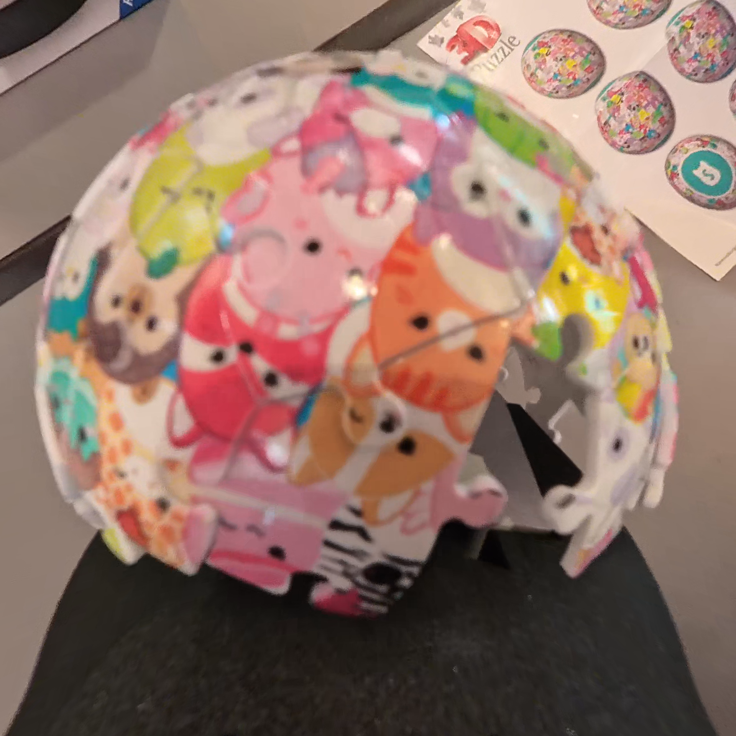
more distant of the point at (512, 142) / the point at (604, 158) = The point at (604, 158)
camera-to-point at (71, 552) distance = 2.2 in
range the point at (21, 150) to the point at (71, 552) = 9.6 in
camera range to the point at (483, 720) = 1.5 in
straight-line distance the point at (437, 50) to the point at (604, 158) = 4.4 in
